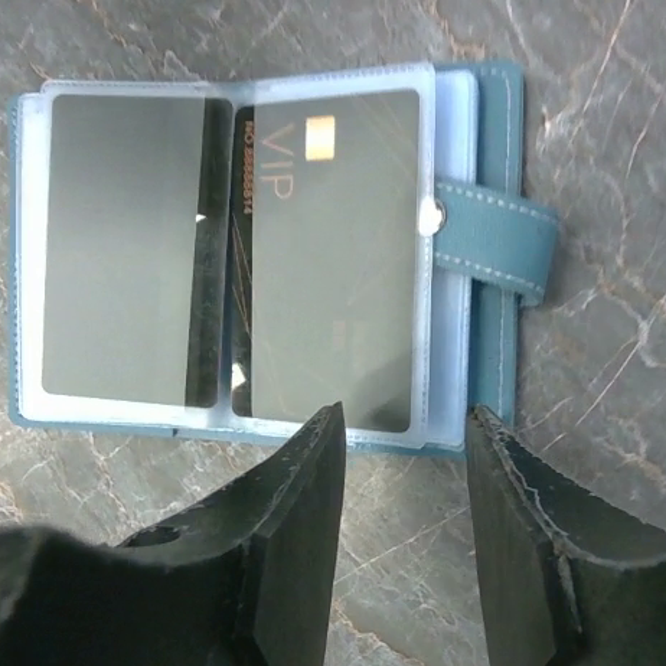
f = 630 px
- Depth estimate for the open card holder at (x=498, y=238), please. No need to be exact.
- about 15 cm
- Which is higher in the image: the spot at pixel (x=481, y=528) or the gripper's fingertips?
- the gripper's fingertips
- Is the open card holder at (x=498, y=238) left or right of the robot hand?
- right
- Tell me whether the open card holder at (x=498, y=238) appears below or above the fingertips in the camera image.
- above
